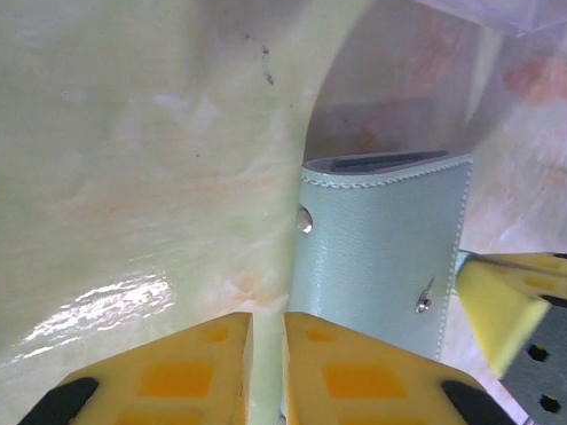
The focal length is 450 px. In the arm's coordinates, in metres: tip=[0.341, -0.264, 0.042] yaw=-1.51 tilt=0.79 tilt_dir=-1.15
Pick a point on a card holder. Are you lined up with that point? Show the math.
Card holder: pixel (383, 239)
Spot straight below the gripper: (192, 260)
Offset right in the image ≈ 0.053 m
Offset up in the image ≈ -0.002 m
Image right, in the arm's axes = (cos(yaw), sin(yaw)) = (cos(-1.51), sin(-1.51)) = (0.061, -0.998)
Image up, in the arm's axes = (-sin(yaw), cos(yaw)) = (0.998, 0.061)
Move = offset right * image right + offset up * image up = 0.053 * (0.061, -0.998) + (-0.002) * (0.998, 0.061) = (0.001, -0.053) m
Target = tip + move = (0.341, -0.264) + (0.001, -0.053) = (0.342, -0.317) m
Distance to move = sqrt(0.001^2 + (-0.053)^2) = 0.053 m
Lined up (within 0.02 m)? 0.053 >= 0.02, so no
